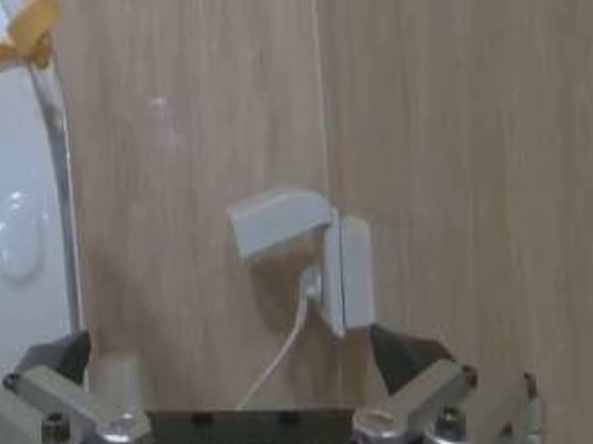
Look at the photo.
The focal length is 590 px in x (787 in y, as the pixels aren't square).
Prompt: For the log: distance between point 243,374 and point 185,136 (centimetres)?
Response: 23.9cm

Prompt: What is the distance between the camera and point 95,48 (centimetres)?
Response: 71.7cm

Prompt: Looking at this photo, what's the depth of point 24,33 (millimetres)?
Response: 412mm

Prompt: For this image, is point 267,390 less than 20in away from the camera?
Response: No

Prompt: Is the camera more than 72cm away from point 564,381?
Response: No

